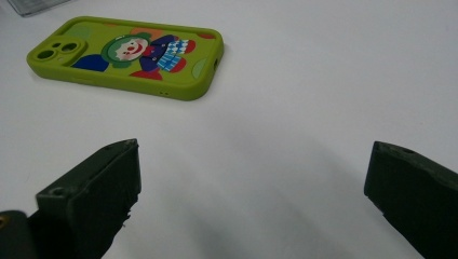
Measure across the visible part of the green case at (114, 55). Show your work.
Actual span ≈ 15.3 cm
Endpoints: (34, 47), (216, 66)
Apparent span = √((216 - 34)² + (66 - 47)²) = 183 px
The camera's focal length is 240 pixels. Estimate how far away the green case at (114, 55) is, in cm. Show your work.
Depth = focal length · actual span / apparent span = 240 · 15.3 / 183 = 20.1 cm
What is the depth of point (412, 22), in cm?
22.4
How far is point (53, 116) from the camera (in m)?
0.169
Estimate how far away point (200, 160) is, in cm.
14.5
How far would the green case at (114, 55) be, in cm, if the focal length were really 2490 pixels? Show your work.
Depth = focal length · actual span / apparent span = 2490 · 15.3 / 183 = 208.2 cm
